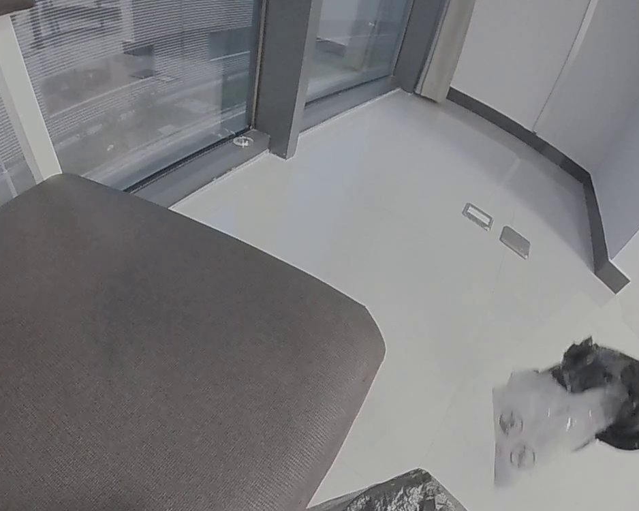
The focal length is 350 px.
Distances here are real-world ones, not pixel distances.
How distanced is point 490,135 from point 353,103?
0.988m

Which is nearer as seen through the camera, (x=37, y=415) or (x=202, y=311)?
(x=37, y=415)

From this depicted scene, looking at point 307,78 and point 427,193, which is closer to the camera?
point 307,78

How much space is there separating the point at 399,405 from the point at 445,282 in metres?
0.448

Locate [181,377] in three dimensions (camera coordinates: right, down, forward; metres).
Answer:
(-0.075, 0.067, 0.178)

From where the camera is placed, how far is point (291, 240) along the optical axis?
99.6cm

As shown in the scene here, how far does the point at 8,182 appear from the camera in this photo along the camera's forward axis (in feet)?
1.880

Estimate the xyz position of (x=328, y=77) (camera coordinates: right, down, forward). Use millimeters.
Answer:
(74, -813, 1647)

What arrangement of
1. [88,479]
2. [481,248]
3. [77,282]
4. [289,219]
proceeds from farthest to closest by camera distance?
1. [481,248]
2. [289,219]
3. [77,282]
4. [88,479]

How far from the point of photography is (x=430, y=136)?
6.169 ft

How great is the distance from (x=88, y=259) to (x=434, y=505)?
0.454m

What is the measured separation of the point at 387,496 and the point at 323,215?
85.8 centimetres

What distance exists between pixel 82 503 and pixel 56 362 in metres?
0.087

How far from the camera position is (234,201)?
106.6cm

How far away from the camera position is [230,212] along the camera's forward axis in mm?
1021

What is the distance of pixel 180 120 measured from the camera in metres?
0.989

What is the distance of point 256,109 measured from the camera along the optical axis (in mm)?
1236

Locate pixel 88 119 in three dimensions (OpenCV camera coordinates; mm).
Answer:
(-499, -351, 710)

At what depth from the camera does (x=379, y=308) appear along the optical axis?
902 mm

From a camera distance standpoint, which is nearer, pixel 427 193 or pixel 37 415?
pixel 37 415

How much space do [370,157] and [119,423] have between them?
57.77 inches

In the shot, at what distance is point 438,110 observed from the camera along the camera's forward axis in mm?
2312

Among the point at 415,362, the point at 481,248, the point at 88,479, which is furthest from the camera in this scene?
the point at 481,248
